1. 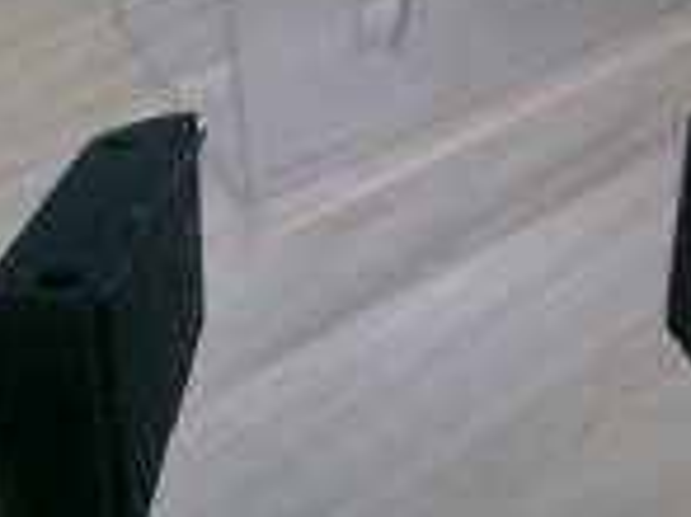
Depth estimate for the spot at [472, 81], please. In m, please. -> 0.214 m
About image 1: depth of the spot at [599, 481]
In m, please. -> 0.177 m
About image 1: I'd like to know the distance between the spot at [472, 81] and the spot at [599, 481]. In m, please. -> 0.086 m
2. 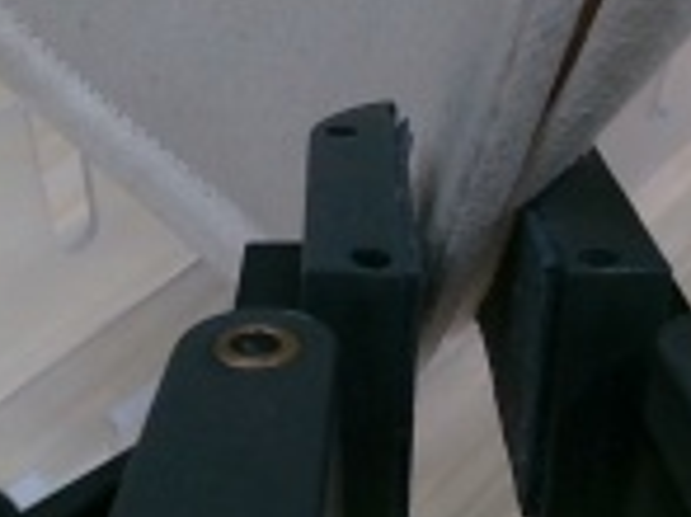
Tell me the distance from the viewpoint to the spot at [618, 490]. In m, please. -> 0.088 m
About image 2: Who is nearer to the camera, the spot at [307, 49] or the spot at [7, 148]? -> the spot at [307, 49]
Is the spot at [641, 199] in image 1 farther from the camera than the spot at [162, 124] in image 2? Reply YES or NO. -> YES
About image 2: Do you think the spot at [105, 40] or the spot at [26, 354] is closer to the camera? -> the spot at [105, 40]
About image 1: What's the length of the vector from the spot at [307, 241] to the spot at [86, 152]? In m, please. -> 0.106 m
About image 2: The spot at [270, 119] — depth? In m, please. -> 0.162 m
